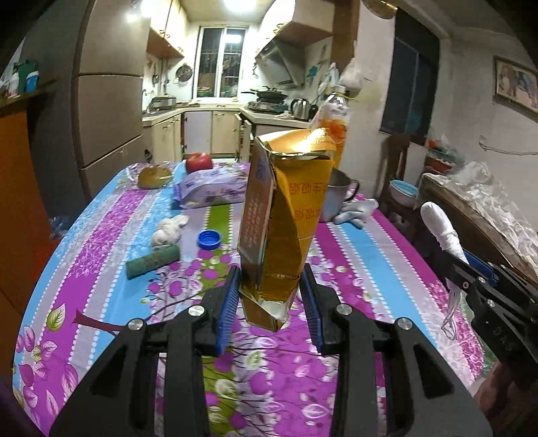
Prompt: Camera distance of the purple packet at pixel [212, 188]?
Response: 0.404 m from the camera.

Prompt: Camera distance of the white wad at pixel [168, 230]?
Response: 0.297 m from the camera.

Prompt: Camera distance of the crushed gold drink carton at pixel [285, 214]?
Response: 0.078 m from the camera.

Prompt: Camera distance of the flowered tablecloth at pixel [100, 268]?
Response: 0.238 m from the camera.

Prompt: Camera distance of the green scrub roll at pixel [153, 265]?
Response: 0.261 m from the camera.

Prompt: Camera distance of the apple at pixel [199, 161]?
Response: 0.497 m from the camera.

